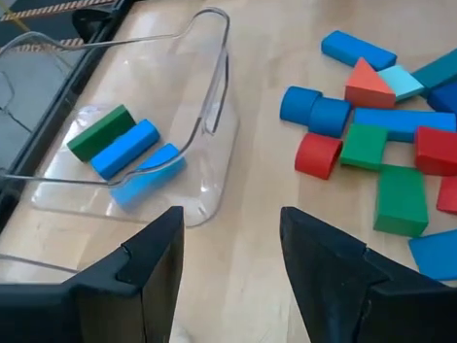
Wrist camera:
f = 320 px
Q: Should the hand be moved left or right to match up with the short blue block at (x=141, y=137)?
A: The answer is left.
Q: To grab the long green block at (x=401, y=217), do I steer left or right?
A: Easy: right.
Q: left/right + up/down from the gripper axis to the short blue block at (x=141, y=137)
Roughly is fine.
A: Go 75 mm left and 22 mm down.
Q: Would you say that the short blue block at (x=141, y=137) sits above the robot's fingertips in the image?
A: Yes.
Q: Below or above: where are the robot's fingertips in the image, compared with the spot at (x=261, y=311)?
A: In the image, the robot's fingertips are above the spot at (x=261, y=311).
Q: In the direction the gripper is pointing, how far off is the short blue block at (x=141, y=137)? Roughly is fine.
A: 219 mm.
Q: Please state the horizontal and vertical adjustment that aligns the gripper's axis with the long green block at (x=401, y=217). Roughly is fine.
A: Shift 121 mm right and 45 mm down.
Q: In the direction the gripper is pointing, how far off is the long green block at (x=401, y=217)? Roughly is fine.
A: Roughly 90 mm.
